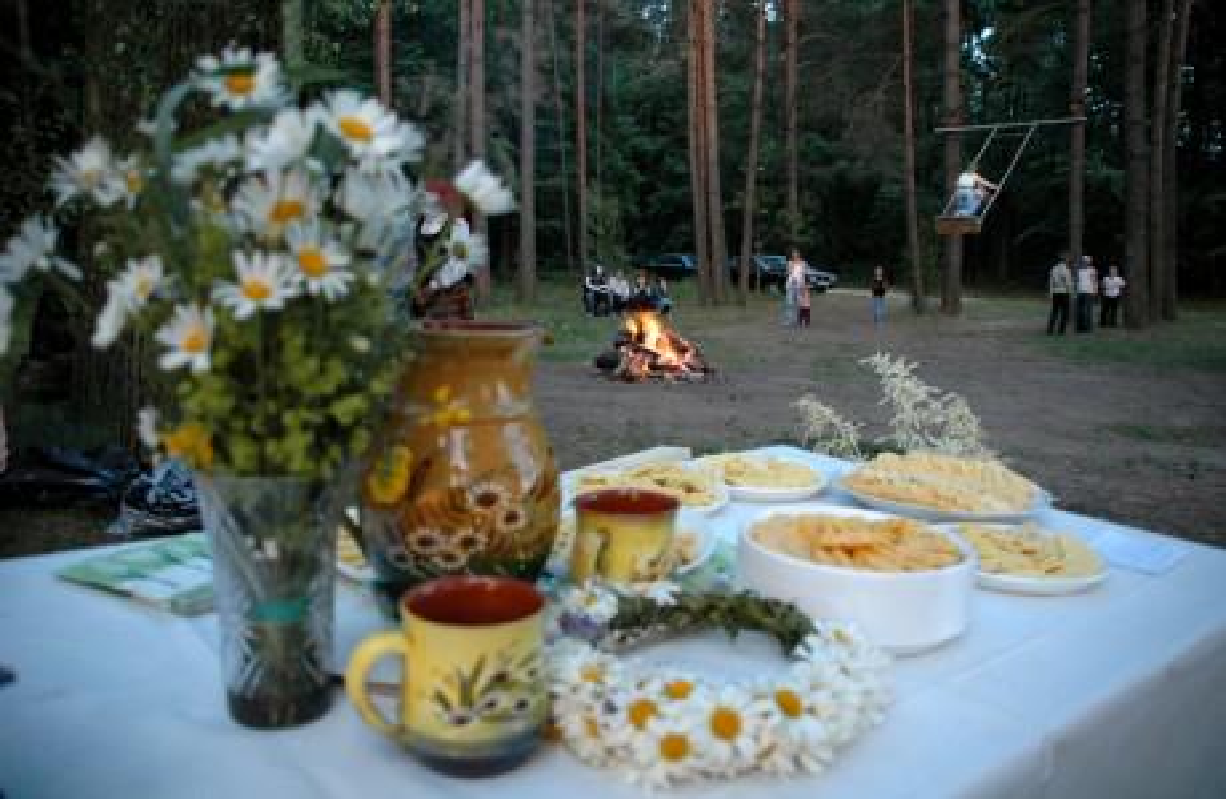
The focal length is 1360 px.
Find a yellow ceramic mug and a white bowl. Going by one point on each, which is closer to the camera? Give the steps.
Yellow ceramic mug: pixel (462, 675), depth ≈ 86.8 cm
White bowl: pixel (864, 589), depth ≈ 109.6 cm
Depths: 86.8 < 109.6
Closer: yellow ceramic mug
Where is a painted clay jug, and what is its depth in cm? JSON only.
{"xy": [462, 462], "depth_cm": 103.8}
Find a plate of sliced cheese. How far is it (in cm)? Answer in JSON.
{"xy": [944, 488], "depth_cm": 157.8}
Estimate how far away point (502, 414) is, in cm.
105.8
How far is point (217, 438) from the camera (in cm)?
88.1
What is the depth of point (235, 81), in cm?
85.6
